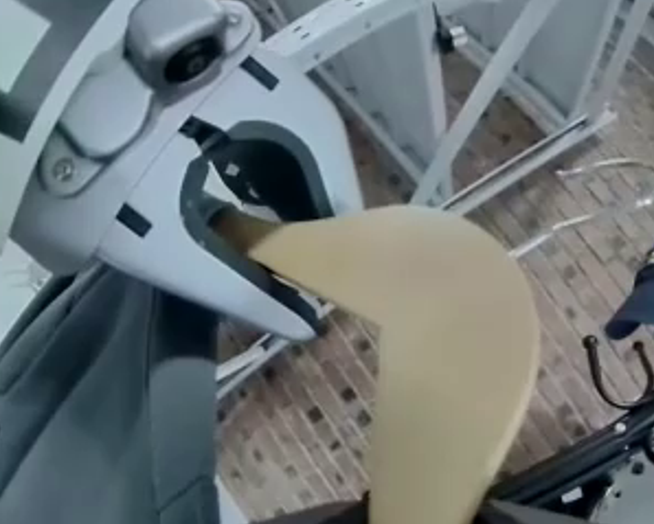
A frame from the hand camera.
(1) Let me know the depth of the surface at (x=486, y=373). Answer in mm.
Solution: 81 millimeters
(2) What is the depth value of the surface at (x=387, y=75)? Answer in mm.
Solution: 642 millimeters
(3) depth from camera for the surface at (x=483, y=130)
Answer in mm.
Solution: 916 millimeters
